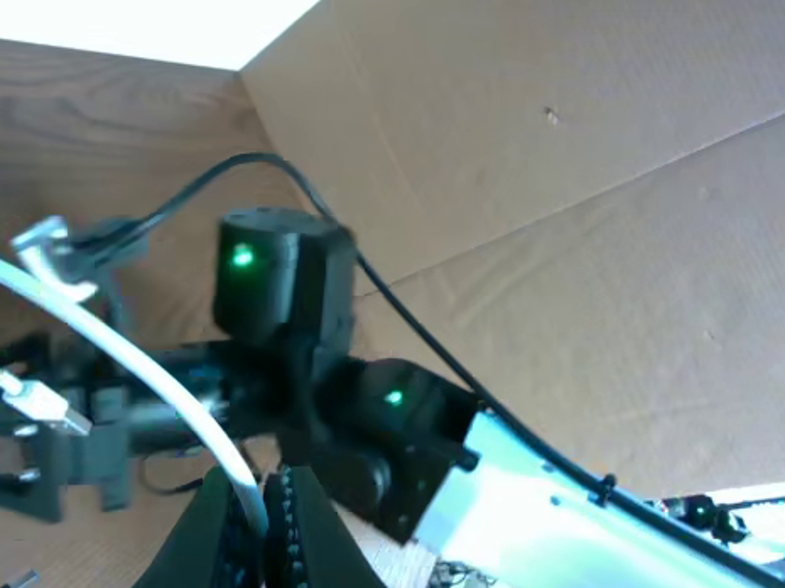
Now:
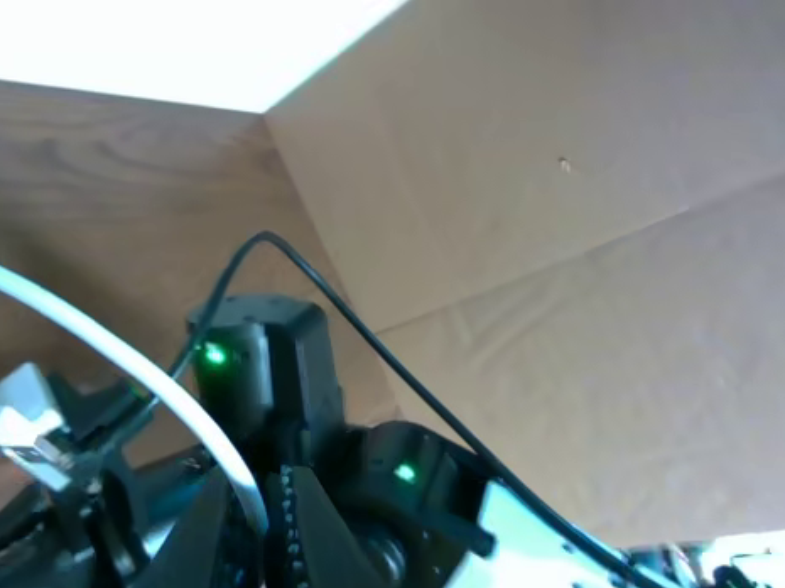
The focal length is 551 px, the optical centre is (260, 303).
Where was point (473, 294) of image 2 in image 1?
[458, 254]
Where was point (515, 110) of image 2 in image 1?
[500, 59]
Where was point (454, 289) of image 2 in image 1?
[439, 249]
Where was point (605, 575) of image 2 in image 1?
moved
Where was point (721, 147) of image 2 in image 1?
[712, 93]
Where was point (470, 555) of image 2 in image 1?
moved
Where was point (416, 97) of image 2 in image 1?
[397, 48]
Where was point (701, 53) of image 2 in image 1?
out of view
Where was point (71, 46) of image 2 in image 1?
out of view
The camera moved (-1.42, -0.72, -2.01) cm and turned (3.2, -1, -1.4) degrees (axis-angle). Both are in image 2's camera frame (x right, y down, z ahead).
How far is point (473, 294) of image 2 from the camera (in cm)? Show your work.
Same point in image 1: (458, 254)
Lens distortion: small
Without the rotation = (458, 254) rotated by (-3.2, 1, 1.4) degrees = (469, 290)
Disparity in x = 469 - 473 = -4 px, too small to triangulate
Depth by eye ~ 79.6 cm
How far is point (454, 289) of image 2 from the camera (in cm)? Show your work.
Same point in image 1: (439, 249)
Lens distortion: small
Without the rotation = (439, 249) rotated by (-3.2, 1, 1.4) degrees = (450, 284)
Disparity in y = 284 - 289 = -5 px, too small to triangulate
Depth by eye ~ 80.9 cm
